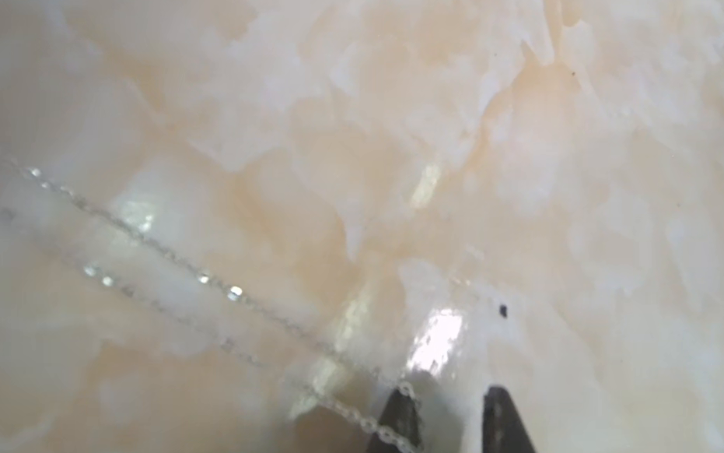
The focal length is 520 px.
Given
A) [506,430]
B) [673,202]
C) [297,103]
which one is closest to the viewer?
[506,430]

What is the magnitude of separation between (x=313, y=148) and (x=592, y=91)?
0.262 ft

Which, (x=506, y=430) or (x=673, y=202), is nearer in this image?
(x=506, y=430)

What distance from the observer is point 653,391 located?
126 mm

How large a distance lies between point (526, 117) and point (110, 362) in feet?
0.316

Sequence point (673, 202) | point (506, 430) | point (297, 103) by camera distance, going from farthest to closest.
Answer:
point (673, 202) > point (297, 103) > point (506, 430)

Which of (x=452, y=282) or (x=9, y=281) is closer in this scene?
(x=9, y=281)

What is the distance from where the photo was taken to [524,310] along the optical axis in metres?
0.119

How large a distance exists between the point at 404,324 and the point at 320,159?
1.40 inches

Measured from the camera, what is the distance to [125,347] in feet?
0.317

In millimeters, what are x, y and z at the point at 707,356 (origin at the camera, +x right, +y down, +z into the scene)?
(92, 32, 133)

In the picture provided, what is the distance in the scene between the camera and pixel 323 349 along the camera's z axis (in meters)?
0.105

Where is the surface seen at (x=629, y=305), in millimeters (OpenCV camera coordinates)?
(68, 18, 128)

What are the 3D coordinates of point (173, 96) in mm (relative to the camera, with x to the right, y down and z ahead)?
(-34, -24, 103)

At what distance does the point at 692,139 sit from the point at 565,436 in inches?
3.52

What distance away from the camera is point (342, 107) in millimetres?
112

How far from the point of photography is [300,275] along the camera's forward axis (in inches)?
4.16

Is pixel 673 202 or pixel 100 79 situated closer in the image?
pixel 100 79

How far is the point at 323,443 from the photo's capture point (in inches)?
4.08

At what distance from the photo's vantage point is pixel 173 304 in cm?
9.9

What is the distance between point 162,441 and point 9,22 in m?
0.070

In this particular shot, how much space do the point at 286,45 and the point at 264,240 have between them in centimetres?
3.8

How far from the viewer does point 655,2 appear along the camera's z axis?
0.482ft
